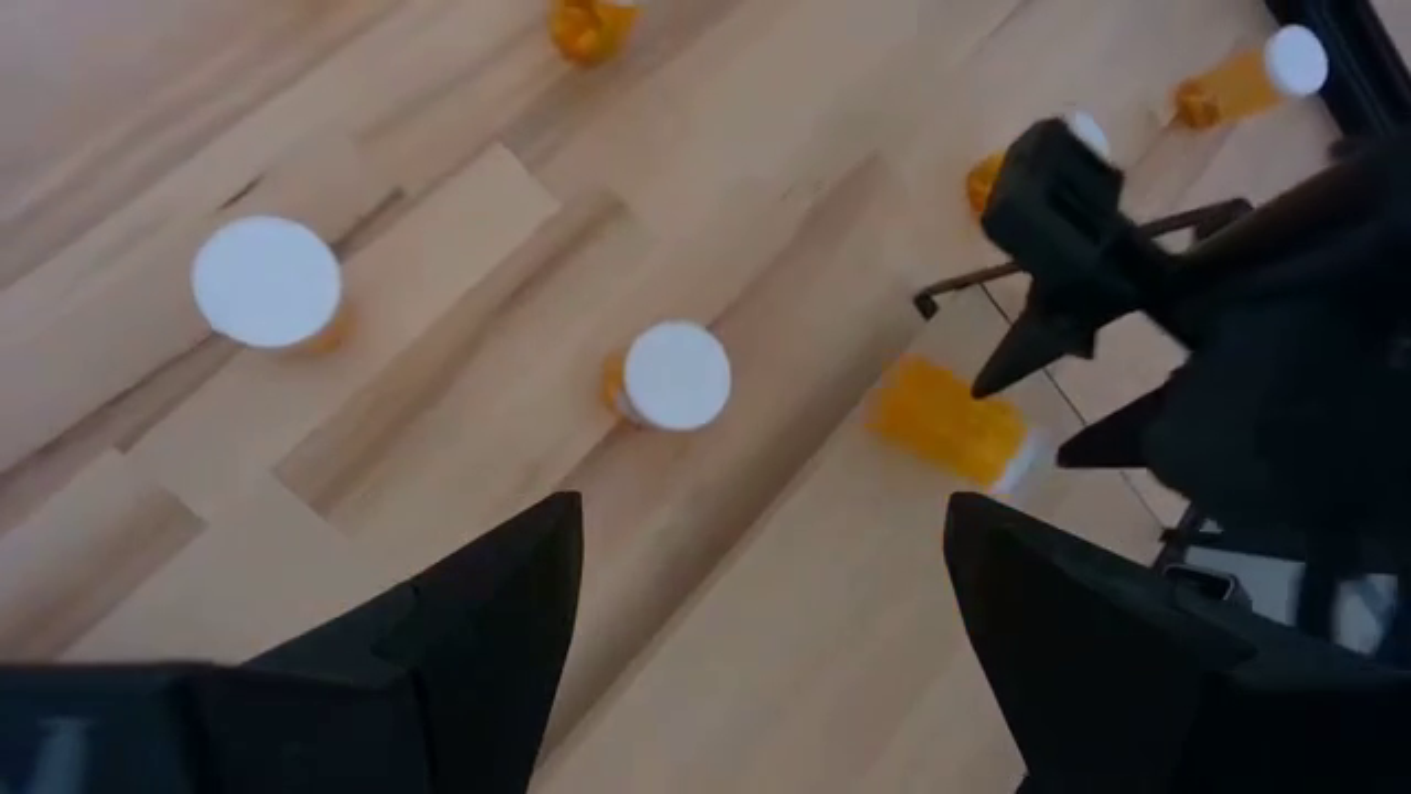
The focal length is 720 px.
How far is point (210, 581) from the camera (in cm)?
29.1
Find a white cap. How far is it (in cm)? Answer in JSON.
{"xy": [267, 279], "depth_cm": 24.4}
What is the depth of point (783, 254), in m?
0.393
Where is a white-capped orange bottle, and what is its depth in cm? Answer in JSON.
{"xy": [1275, 73], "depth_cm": 45.5}
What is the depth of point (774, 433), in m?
0.387
